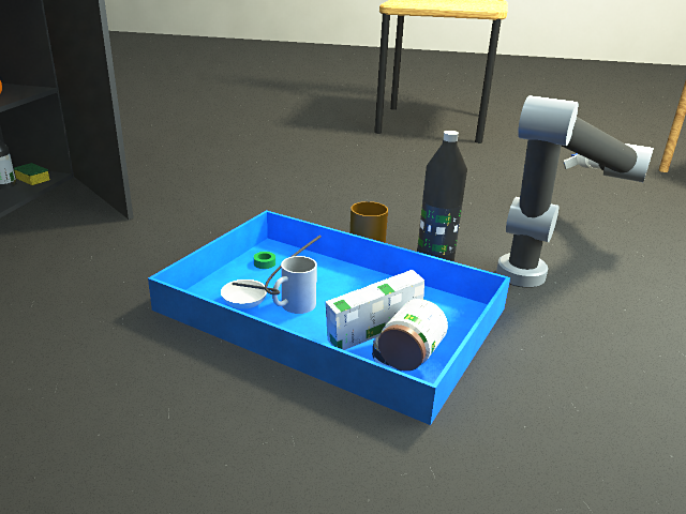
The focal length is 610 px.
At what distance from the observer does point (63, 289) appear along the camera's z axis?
49.75 inches

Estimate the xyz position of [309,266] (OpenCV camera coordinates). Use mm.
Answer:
(-69, 19, 1237)

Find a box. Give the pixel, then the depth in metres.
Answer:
(369,308), 1.051 metres

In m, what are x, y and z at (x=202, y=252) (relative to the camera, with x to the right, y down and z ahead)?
(-0.304, -0.010, 1.294)

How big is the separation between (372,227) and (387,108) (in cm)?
141.4

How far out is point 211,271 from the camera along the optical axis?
1343 millimetres

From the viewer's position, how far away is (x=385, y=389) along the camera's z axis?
0.98 m

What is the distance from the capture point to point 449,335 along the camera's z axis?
1175 mm

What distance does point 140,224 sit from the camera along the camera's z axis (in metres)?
1.56

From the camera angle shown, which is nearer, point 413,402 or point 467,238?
point 413,402

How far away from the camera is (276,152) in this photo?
2116 millimetres

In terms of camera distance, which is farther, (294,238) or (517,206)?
(294,238)

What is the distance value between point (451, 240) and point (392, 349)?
1.486 feet

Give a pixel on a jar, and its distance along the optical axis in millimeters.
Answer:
(413, 334), 973 millimeters

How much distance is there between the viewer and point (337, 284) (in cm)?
132.7

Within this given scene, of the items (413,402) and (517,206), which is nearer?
(413,402)

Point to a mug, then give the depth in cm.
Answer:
(297,285), 118.7 cm

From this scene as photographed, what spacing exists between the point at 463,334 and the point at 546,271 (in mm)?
301

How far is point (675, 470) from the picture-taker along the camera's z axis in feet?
2.98

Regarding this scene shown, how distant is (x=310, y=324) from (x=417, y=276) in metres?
0.24
